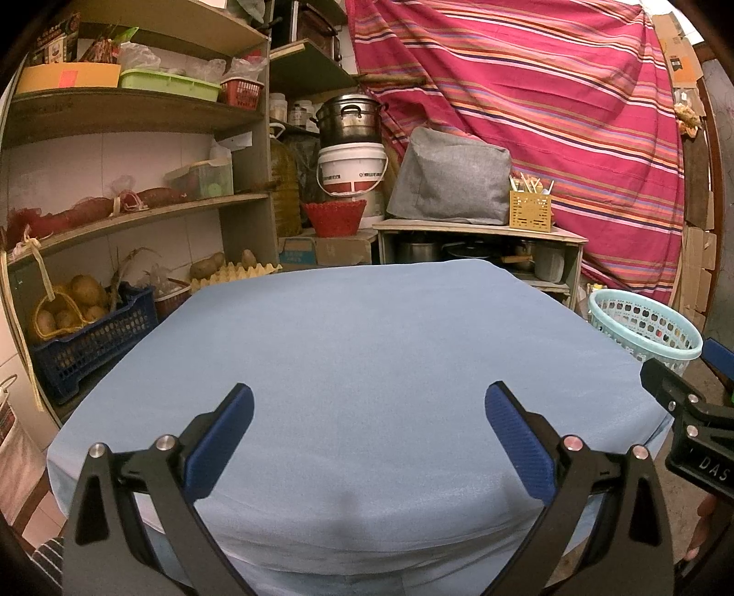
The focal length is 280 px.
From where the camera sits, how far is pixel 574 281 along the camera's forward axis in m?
0.814

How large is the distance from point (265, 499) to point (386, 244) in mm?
932

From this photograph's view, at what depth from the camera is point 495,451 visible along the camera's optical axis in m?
0.175

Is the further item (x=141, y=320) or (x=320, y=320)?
(x=141, y=320)

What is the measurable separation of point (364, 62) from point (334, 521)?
5.424 ft

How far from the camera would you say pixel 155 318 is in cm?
51.8

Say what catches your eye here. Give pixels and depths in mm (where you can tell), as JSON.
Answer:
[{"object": "table stand wooden shelves", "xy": [133, 216], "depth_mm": 422}, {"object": "white bucket", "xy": [352, 172], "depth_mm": 1068}, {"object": "steel pot", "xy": [350, 120], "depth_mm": 986}, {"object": "dark blue crate", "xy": [92, 339]}]

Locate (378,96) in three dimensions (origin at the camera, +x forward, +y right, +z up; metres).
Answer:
(1.143, 0.053, 1.029)

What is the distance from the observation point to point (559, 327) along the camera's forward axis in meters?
0.333

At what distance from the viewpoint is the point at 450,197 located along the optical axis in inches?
37.46

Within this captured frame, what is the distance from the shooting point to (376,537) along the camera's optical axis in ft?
0.421

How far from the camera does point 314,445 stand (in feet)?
0.646

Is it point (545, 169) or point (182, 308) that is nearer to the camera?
point (182, 308)

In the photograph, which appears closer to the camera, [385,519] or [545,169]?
[385,519]

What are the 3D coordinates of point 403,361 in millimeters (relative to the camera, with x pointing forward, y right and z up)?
(304, 40, -65)

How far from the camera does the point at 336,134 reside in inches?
40.19

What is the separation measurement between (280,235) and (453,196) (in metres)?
0.665

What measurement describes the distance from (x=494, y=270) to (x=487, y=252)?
0.433m
